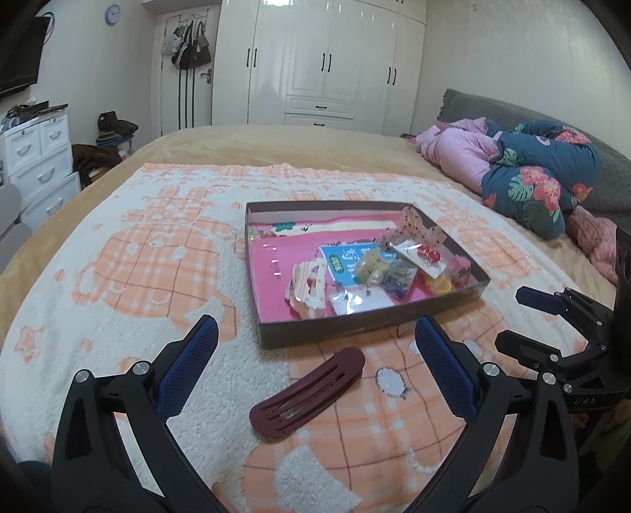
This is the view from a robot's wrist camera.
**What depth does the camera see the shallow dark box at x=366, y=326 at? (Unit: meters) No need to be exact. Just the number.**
0.2

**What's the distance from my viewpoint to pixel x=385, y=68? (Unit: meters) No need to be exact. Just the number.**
2.1

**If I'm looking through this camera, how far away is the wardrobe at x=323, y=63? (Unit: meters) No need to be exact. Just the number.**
2.0

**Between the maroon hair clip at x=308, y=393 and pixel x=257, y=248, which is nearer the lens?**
maroon hair clip at x=308, y=393

